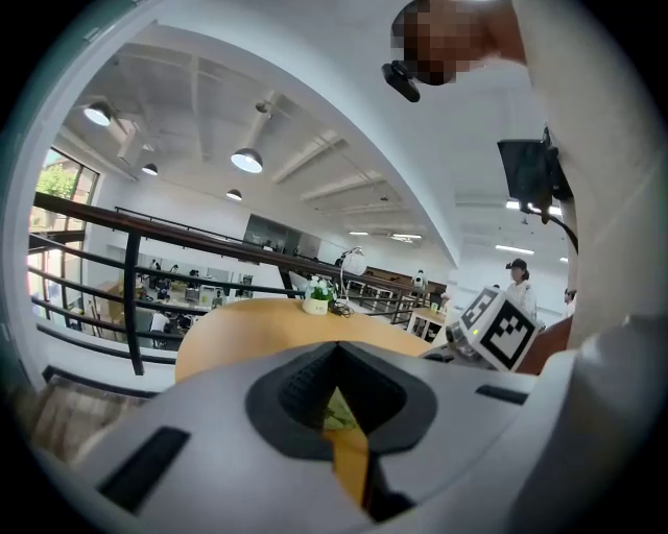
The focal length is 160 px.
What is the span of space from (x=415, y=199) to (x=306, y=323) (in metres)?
2.031

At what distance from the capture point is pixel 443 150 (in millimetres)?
2157

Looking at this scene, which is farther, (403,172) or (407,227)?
(407,227)

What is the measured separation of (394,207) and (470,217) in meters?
2.259

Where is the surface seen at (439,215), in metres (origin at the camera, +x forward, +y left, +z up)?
(2.535, -1.966, 0.969)

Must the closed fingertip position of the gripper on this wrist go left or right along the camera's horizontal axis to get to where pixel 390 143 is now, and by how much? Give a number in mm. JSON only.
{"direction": "right", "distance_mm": 568}

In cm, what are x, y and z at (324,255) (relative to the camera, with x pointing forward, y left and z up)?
(681.8, 44.6, 53.4)

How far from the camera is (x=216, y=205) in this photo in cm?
439.7

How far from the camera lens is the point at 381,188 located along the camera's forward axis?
155.84 inches

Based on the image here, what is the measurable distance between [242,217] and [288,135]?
3.318 meters

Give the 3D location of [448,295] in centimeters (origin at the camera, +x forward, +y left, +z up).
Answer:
(171.7, -143.5, -36.0)

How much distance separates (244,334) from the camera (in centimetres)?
39.9

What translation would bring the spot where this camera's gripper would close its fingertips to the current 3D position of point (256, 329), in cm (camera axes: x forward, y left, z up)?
(34.1, 25.6, -14.4)

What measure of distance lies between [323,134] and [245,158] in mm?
1892

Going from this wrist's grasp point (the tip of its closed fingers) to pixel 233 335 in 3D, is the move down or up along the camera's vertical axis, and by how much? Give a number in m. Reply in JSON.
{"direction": "down", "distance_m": 0.135}

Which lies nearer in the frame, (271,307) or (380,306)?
(271,307)

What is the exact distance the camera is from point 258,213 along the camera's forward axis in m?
5.307

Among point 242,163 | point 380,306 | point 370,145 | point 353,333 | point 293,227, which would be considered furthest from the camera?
point 293,227

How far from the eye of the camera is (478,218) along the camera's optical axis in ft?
10.972

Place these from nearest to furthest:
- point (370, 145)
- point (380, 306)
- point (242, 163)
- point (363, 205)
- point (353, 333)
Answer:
point (353, 333) < point (370, 145) < point (242, 163) < point (380, 306) < point (363, 205)

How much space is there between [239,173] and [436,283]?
7931 mm

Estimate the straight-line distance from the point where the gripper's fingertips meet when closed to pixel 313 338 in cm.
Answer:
45.2

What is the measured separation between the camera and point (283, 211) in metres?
5.883

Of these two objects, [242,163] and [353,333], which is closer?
[353,333]

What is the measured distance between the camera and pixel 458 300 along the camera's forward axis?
446.8cm

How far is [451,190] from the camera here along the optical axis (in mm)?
2891

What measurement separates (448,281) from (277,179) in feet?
22.854
